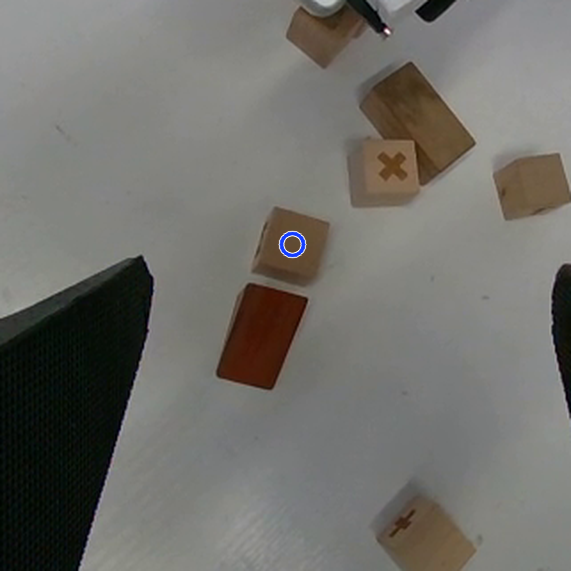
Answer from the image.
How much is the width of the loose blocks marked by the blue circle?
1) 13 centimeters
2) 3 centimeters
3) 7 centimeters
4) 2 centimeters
2) 3 centimeters
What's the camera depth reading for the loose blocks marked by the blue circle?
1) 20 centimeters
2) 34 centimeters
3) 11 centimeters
2) 34 centimeters
